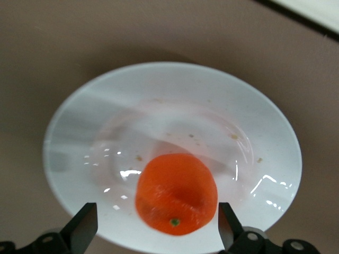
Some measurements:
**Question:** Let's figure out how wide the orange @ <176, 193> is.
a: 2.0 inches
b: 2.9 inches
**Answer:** b

